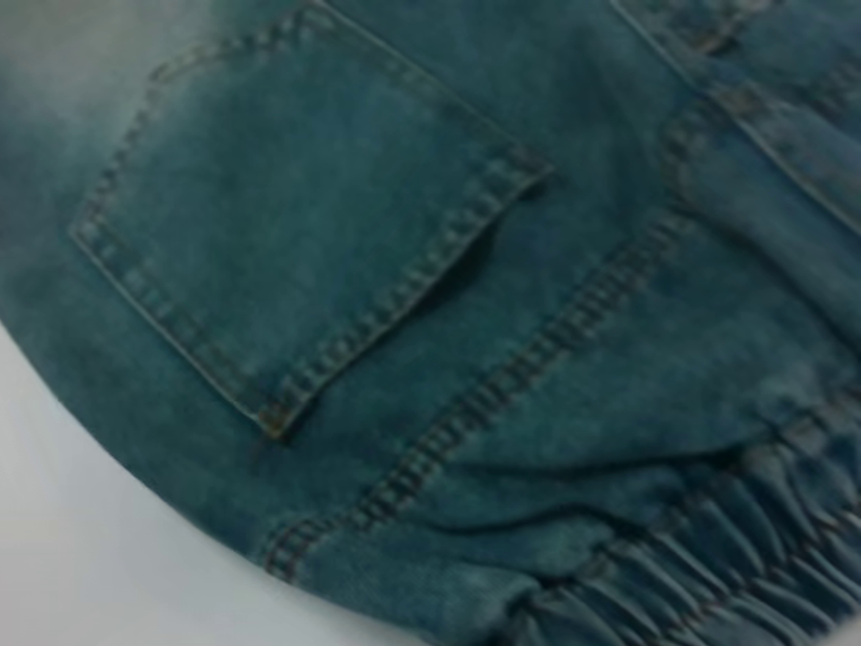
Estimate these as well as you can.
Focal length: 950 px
Q1. How far away from the viewer does the pocket at column 298, row 181 sit? (in inches)
A1. 12.4 inches

Q2. Check whether the width of the pocket at column 298, row 181 is under 10 inches.
A2. Yes

